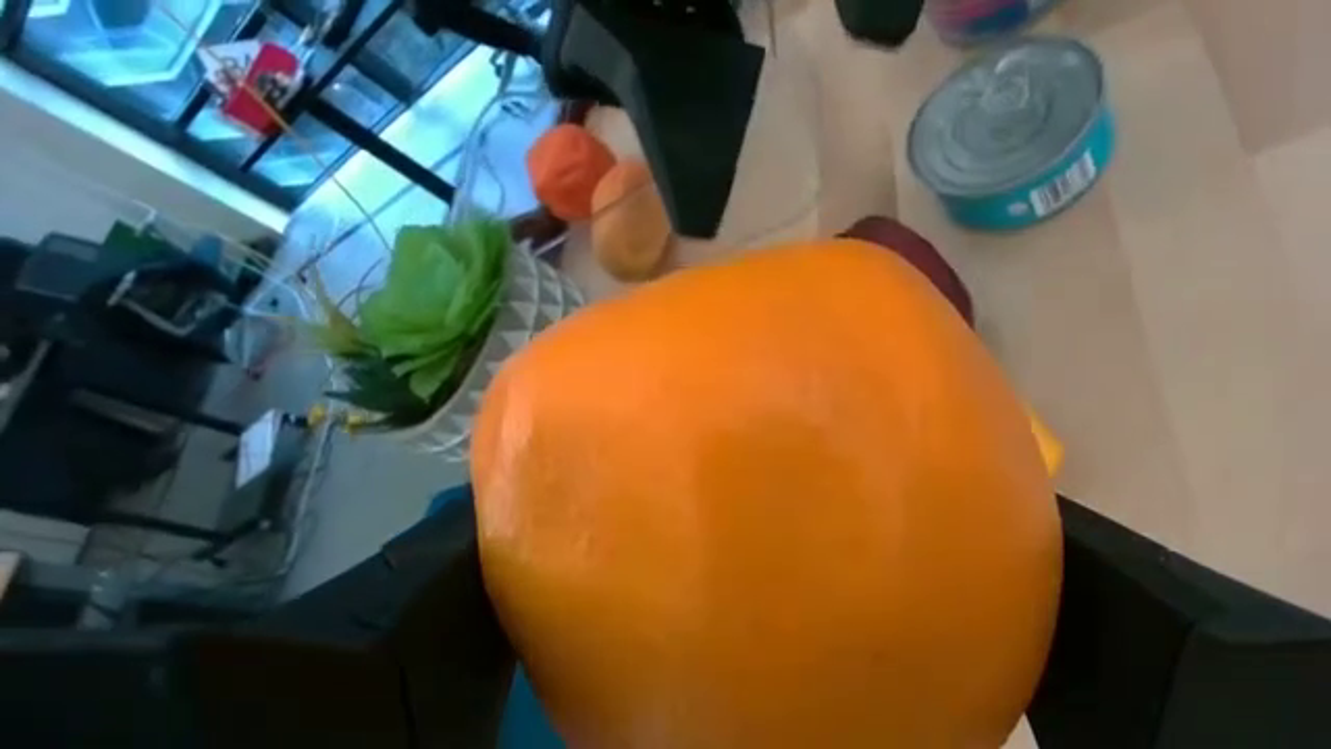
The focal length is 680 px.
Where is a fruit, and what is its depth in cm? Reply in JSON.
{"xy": [766, 489], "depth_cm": 6.2}
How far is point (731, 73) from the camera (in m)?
0.20
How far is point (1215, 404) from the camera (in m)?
0.26
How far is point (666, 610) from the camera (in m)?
0.06
